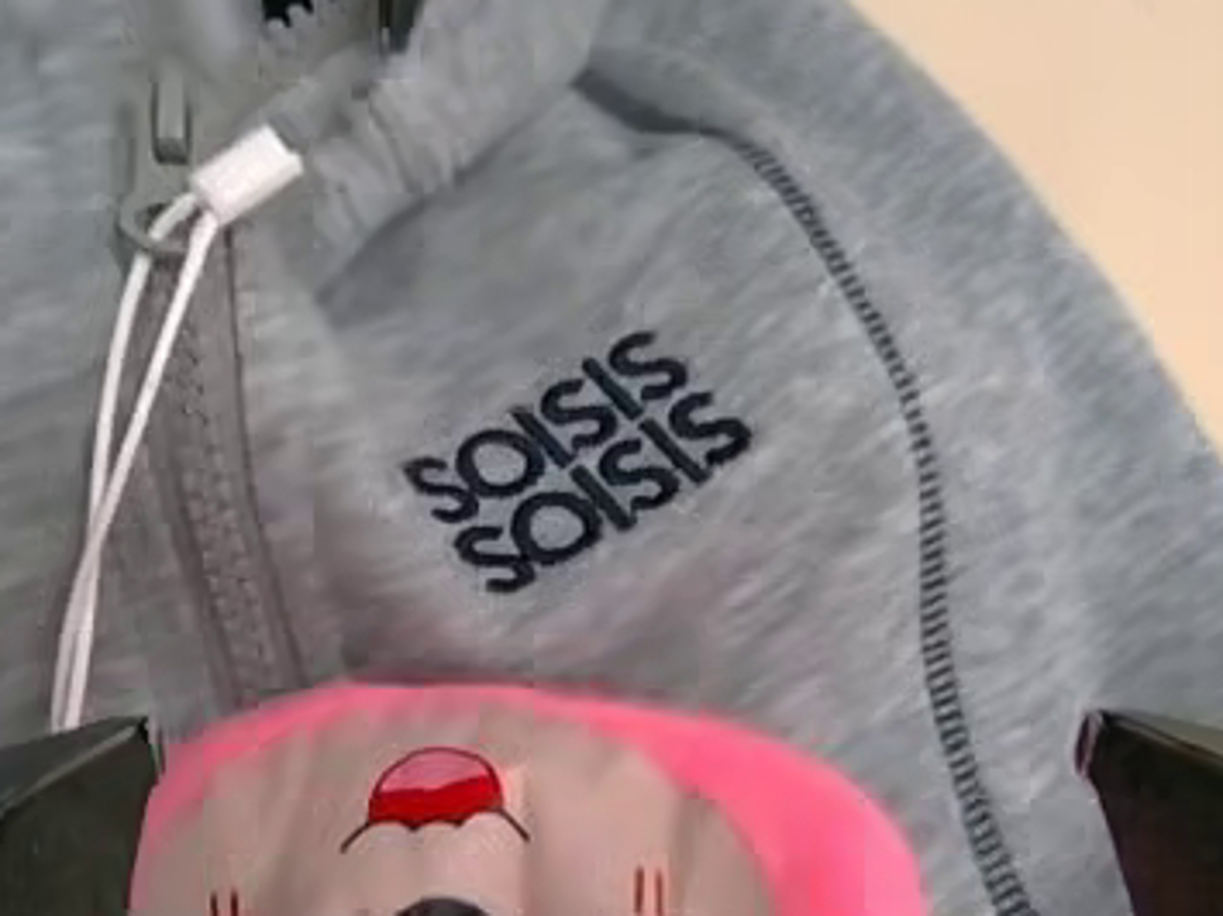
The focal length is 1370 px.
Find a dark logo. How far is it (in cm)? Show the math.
Pixel: (566, 476)
Edges: (543, 394), (622, 532)
Size in the image = √((622 - 543)² + (532 - 394)²) = 159 px
Real size ≈ 1.9 cm
Depth = focal length × real size / size in the image = 1370 × 1.9 / 159 = 16.4 cm
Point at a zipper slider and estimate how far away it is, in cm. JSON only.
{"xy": [160, 153], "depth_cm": 14.7}
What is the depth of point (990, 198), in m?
0.19
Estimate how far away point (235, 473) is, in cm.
14.0
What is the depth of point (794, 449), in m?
0.16
